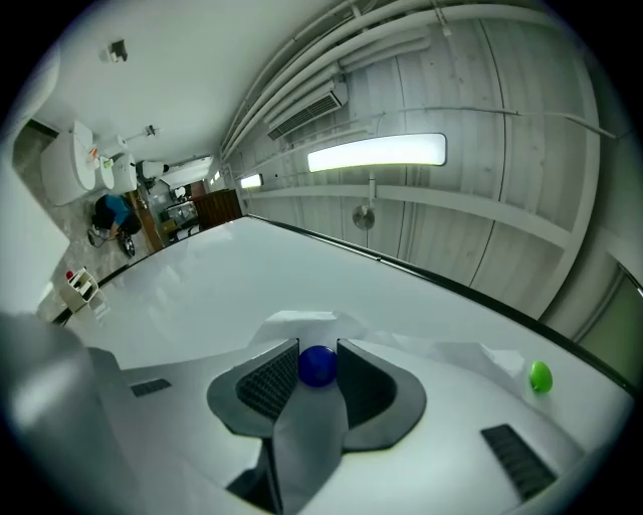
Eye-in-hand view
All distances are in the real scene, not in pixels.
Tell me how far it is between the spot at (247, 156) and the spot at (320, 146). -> Around 268.8 centimetres, point to point.
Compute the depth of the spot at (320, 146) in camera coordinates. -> About 148.0 centimetres.
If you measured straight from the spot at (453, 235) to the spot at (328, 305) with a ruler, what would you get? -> My estimate is 138.7 centimetres.
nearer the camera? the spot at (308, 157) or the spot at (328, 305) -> That's the spot at (328, 305).
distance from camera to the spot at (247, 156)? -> 307.7 centimetres or so.
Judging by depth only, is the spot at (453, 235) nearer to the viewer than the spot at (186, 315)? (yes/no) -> No
